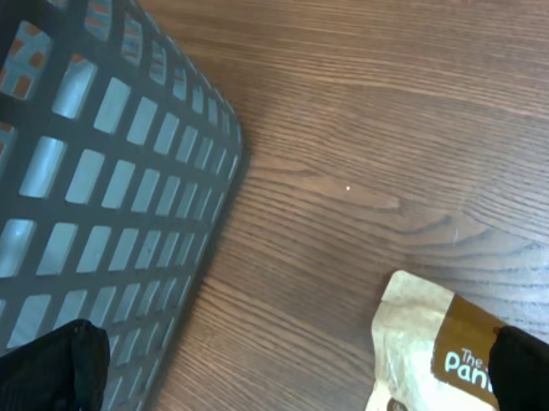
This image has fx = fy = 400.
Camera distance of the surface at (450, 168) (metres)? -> 0.308 m
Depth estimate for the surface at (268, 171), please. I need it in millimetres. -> 367 mm
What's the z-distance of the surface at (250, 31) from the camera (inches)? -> 15.6 in
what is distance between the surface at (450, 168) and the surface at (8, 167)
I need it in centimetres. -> 28.3 cm
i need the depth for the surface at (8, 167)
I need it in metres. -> 0.158 m
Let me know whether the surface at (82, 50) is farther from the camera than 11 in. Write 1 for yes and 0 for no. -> 0
